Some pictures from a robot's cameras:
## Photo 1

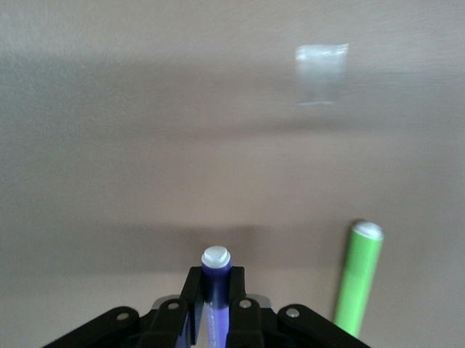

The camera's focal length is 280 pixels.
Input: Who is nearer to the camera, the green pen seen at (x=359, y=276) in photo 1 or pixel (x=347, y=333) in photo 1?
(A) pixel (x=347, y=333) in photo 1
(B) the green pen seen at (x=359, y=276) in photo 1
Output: (A)
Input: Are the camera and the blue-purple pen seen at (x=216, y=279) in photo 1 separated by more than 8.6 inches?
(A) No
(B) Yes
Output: (A)
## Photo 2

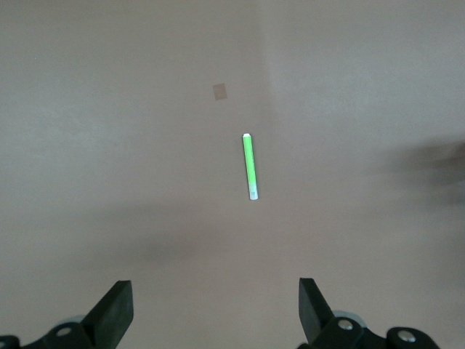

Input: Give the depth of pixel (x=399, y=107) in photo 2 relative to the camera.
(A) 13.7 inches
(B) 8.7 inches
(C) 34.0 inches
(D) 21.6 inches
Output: (D)
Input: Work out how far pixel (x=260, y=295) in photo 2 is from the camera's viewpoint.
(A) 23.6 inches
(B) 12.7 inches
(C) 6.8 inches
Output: (A)
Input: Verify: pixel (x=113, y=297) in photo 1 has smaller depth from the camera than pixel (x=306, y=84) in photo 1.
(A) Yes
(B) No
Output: (B)
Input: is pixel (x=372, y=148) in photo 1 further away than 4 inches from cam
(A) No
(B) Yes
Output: (B)
